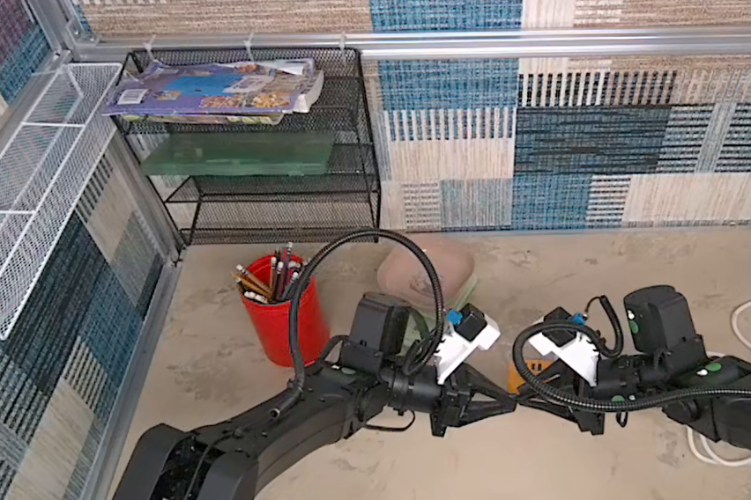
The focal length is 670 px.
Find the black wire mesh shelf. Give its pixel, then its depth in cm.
(312, 172), 95.1 cm
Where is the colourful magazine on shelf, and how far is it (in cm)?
(262, 91), 83.0 cm
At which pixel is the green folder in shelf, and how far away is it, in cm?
(182, 153), 100.8 cm
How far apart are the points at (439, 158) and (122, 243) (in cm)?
54.8
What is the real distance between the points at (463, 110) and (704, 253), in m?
0.511
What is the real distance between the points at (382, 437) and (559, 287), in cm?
41.1
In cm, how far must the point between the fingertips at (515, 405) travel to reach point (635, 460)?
24.7
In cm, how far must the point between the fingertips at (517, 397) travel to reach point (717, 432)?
25.2
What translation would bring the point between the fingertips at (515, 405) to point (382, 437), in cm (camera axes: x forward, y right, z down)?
16.1, -18.4, 7.2
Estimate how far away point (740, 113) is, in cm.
108.9
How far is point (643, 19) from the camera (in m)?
0.957
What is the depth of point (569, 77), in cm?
103.1
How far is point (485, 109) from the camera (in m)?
1.081
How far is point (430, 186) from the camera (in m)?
1.192
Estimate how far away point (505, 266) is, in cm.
118.9
